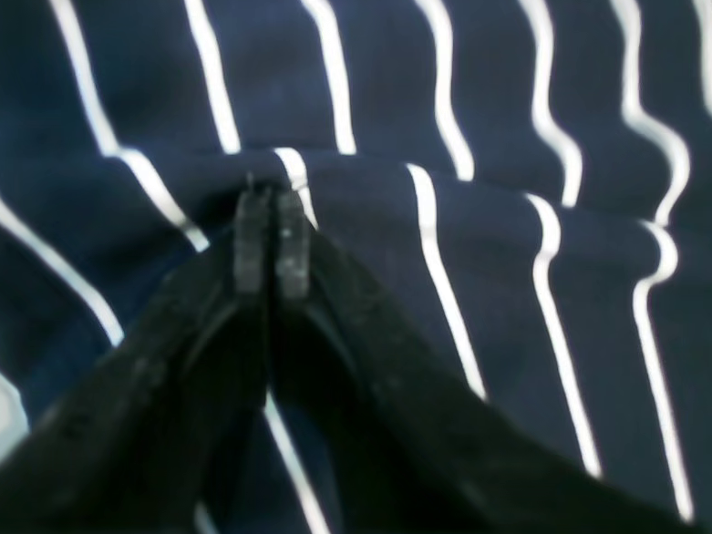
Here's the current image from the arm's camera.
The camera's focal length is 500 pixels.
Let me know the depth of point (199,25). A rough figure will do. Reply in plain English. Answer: Seen from the camera, point (199,25) lies at a depth of 115 mm.
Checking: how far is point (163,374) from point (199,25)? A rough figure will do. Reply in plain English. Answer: From point (163,374) to point (199,25) it is 89 mm.
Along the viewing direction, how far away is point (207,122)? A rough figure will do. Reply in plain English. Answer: The picture puts point (207,122) at a depth of 121 mm.
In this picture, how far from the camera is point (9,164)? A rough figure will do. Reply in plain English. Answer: Measured from the camera, point (9,164) is 104 mm away.
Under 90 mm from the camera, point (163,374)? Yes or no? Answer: Yes.
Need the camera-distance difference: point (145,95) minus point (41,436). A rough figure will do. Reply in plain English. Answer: The depth offset of point (145,95) relative to point (41,436) is 59 mm.
